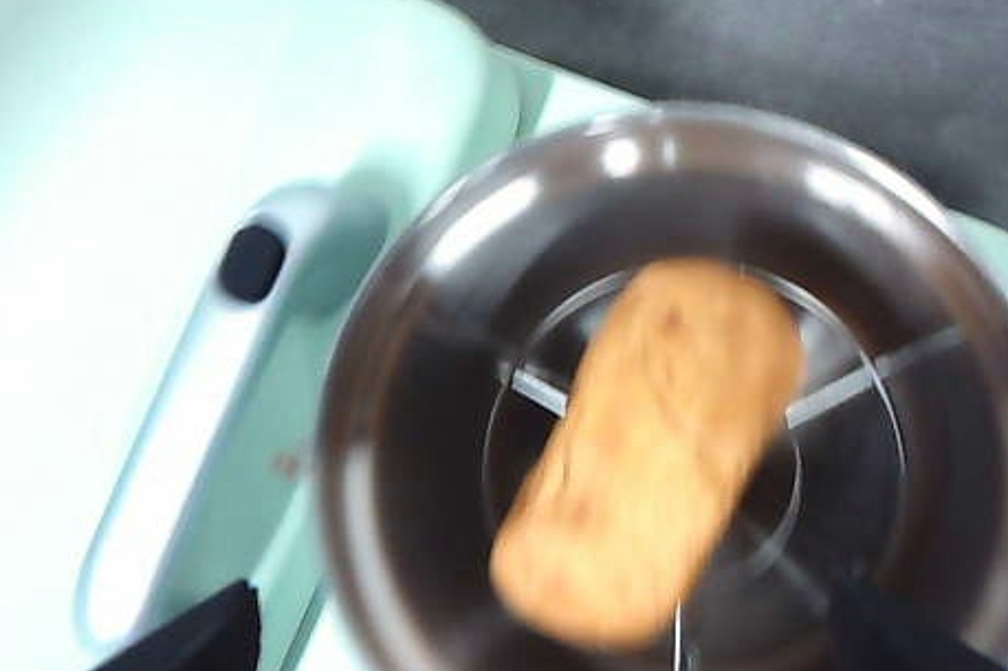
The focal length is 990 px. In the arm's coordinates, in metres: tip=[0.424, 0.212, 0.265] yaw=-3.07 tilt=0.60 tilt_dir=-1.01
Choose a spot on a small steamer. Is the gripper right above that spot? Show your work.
Small steamer: at (837, 597)
Going straight down, the gripper lands at: (677, 574)
Error right in the image ≈ 0.034 m
Error up in the image ≈ 0.003 m
Image right, in the arm's axes = (cos(yaw), sin(yaw)) = (cos(-3.07), sin(-3.07)) = (-0.997, -0.072)
Image up, in the arm's axes = (-sin(yaw), cos(yaw)) = (0.072, -0.997)
Move = error right × image right + error up × image up = 0.034 × (-0.997, -0.072) + 0.003 × (0.072, -0.997) = (-0.034, -0.005) m
New position = tip + move = (0.424, 0.212) + (-0.034, -0.005) = (0.390, 0.207) m
Distance to move = √((-0.034)² + (-0.005)²) = 0.034 m
Lined up (within 0.02 m)? 0.034 ≥ 0.02, so no
